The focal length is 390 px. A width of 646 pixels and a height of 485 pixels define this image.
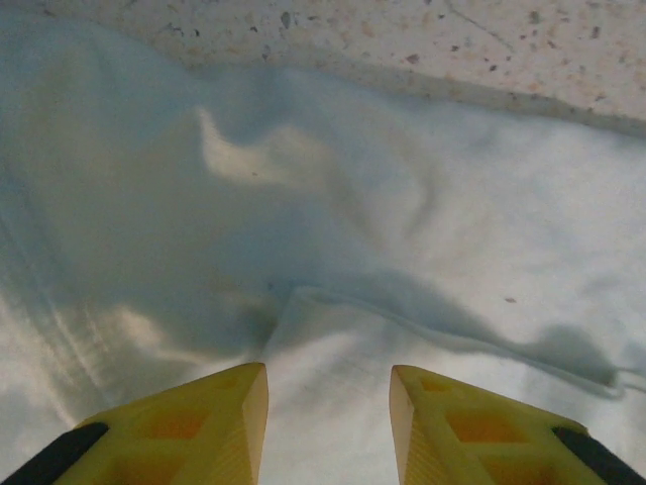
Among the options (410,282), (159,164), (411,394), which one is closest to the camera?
(411,394)

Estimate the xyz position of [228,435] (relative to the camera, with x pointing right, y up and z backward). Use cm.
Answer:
(-1.5, -3.1, -6.2)

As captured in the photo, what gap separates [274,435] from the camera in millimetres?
123

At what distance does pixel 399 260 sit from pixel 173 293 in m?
0.07

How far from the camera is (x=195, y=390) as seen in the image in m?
0.07

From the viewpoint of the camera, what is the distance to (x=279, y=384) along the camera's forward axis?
0.390 ft

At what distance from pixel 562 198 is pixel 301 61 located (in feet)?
0.31

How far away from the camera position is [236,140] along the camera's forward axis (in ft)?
0.33

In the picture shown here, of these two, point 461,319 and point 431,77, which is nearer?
point 431,77

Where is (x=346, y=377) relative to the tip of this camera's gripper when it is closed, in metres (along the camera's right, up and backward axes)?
(0.006, -0.008, -0.031)

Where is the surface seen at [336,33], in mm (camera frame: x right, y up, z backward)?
(4, 54, -101)

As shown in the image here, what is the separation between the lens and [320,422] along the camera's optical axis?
125 millimetres

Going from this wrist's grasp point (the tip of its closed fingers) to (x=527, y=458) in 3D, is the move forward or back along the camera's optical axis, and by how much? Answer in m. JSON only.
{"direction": "back", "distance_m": 0.036}

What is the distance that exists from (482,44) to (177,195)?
94mm

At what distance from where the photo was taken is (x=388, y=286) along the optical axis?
12.2 centimetres

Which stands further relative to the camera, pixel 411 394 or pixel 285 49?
pixel 285 49

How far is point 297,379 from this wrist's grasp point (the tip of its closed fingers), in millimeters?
29

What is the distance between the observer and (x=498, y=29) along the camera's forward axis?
110 millimetres

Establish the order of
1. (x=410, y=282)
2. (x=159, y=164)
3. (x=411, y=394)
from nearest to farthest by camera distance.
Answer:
(x=411, y=394), (x=159, y=164), (x=410, y=282)

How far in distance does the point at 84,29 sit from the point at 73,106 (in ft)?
0.06

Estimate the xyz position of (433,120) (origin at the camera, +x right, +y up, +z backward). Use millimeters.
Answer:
(32, 35, -112)

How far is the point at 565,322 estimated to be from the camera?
0.14m

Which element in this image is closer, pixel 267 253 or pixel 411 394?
pixel 411 394

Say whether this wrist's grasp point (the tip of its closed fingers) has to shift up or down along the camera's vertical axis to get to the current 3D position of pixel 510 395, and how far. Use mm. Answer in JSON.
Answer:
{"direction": "down", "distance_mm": 22}

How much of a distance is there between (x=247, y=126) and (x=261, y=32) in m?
0.02

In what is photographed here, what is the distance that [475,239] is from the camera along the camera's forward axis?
12.4cm
